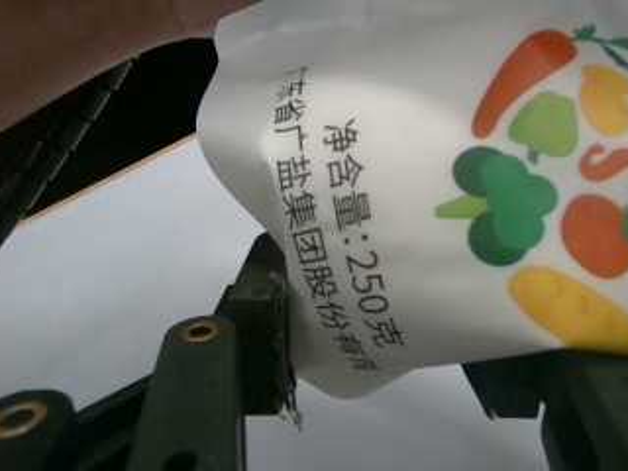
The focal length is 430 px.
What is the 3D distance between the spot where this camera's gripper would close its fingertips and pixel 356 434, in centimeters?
10.3

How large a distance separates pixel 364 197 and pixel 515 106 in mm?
28

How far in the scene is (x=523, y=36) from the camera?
0.220 ft

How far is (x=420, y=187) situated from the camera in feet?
0.222

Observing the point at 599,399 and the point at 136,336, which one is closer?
the point at 599,399

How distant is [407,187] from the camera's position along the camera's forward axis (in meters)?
0.068

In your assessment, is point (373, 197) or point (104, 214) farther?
point (104, 214)

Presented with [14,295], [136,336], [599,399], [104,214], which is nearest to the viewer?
[599,399]

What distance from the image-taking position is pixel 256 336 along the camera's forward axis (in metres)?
0.077

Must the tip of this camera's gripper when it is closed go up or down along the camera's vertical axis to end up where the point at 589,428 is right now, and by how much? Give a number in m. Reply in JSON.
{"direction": "down", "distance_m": 0.019}

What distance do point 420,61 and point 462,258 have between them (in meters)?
0.033

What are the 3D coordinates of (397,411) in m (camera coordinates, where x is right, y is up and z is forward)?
(0.037, -0.077, 0.184)

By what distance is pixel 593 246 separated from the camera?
0.061 metres

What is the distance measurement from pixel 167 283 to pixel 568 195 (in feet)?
0.823

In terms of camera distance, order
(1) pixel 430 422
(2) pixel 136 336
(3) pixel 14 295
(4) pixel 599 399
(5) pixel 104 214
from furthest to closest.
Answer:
1. (5) pixel 104 214
2. (3) pixel 14 295
3. (2) pixel 136 336
4. (1) pixel 430 422
5. (4) pixel 599 399

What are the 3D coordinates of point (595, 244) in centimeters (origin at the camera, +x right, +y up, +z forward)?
(4.2, -0.1, 6.1)

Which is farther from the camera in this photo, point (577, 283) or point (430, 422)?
point (430, 422)

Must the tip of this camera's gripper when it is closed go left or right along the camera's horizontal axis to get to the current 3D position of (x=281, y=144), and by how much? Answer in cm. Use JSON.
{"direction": "left", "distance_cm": 2.1}

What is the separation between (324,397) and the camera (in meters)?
0.195

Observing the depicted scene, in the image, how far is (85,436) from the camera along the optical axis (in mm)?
64

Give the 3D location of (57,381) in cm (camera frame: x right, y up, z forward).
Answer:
(-13.1, -7.5, 22.6)

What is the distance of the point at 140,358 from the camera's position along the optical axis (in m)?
0.230

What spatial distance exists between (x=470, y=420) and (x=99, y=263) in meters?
0.254

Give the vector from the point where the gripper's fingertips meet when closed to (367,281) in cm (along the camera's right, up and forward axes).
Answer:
(-0.6, -0.1, -3.9)

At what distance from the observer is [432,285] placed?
6.8 centimetres

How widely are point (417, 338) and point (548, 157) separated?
0.119 feet

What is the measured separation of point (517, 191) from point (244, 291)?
0.051 m
